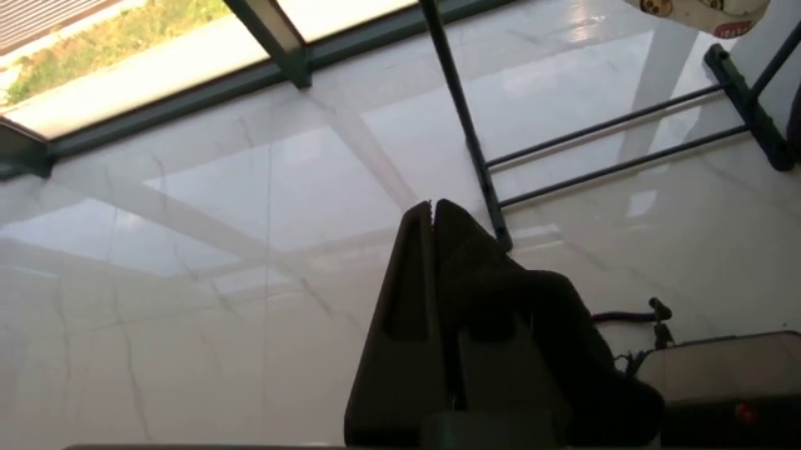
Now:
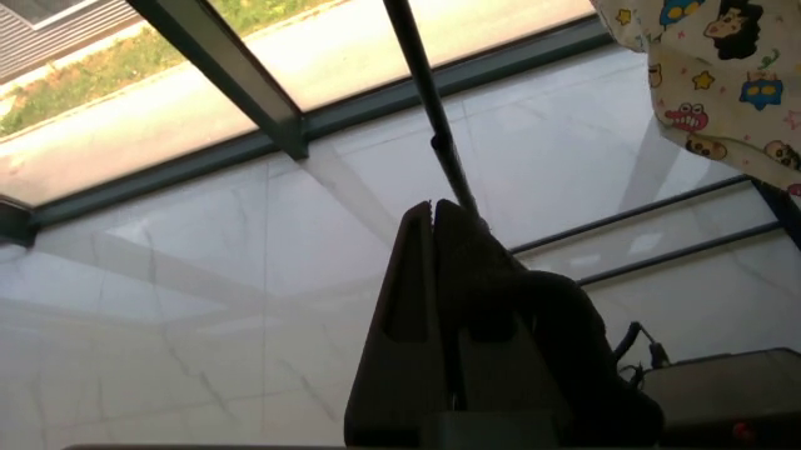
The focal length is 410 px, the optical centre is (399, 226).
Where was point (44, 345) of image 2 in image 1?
[63, 266]
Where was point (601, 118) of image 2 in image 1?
[587, 40]
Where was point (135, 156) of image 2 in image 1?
[147, 88]
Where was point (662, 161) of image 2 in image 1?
[644, 77]
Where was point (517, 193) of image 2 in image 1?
[507, 111]
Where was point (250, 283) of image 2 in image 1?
[256, 201]
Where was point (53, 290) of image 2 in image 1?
[70, 216]
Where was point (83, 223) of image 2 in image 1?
[97, 155]
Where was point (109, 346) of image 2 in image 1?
[123, 264]
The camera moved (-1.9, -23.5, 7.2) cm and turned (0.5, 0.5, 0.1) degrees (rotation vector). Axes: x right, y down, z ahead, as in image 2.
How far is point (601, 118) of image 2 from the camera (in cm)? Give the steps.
Same point in image 1: (587, 40)
Lens distortion: small
Without the rotation = (587, 40) rotated by (-0.5, -0.5, -0.1) degrees = (582, 45)
Disparity in y = 45 - 118 = -73 px
Pixels from centre = 45 - 226 = -181 px
Depth = (focal length × move down - pixels from centre × move ahead) / disparity = (410 × (-23.5) - (-181) × 7.2) / (-73) = (-9635 - (-1303.2)) / (-73) = -8331.8 / (-73) = 114.1 cm
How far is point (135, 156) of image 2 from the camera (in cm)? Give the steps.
Same point in image 1: (147, 88)
Lens distortion: small
Without the rotation = (147, 88) rotated by (-0.5, -0.5, -0.1) degrees = (143, 92)
Disparity in y = 92 - 156 = -64 px
Pixels from centre = 92 - 226 = -134 px
Depth = (focal length × move down - pixels from centre × move ahead) / disparity = (410 × (-23.5) - (-134) × 7.2) / (-64) = (-9635 - (-964.8)) / (-64) = -8670.2 / (-64) = 135.5 cm
